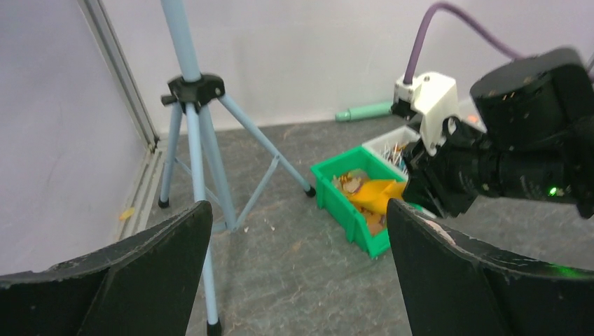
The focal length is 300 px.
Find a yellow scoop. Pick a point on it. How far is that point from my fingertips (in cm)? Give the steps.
Where the fingertips would meet: at (297, 207), depth ≈ 14.9 cm
Yellow scoop: at (378, 190), depth ≈ 50.7 cm
Ahead = object depth − fingertip depth = 50.7 − 14.9 = 35.8 cm
Right of the fingertips ≈ 13.0 cm
Down from the fingertips ≈ 1.8 cm
Straight-line distance = √(ahead² + right² + down²) = √(35.8² + 13.0² + 1.8²) = 38.1 cm
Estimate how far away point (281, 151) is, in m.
0.704
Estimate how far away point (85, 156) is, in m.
0.519
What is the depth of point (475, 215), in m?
0.554
